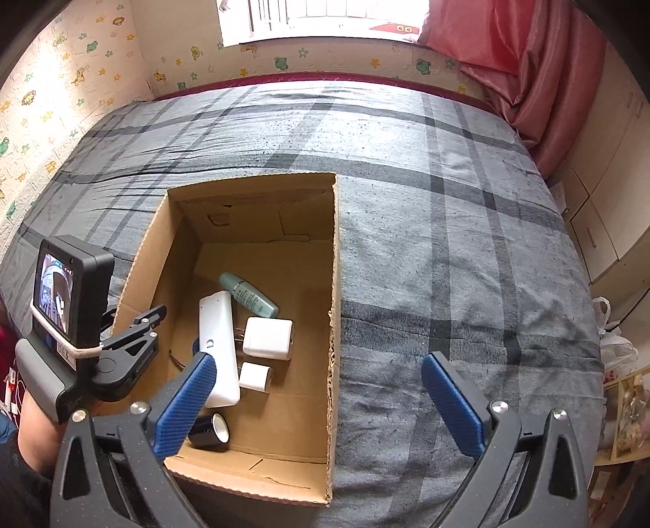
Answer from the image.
How far back is the spot at pixel <481, 111> relative to the spot at pixel <408, 208>, as seen by the camera?
211 mm.

How far back is the spot at pixel <206, 200> relative to the spot at pixel <416, 425>, as seen by the camera?
58 mm.

How far back is the spot at pixel <343, 141> relative to the spot at pixel <319, 184>, as seen by the camera?
233 mm.

Could you work out the distance between the spot at pixel <481, 111> and the spot at pixel <408, 208>?
680 mm.

Is the spot at pixel <181, 257> more distant from the camera than 700 mm?
No.

How distant is the spot at pixel <206, 200> from the spot at pixel <343, 141>?
355 mm.

Q: distance between the spot at pixel <416, 425> and the spot at pixel <319, 184>?
285 mm.

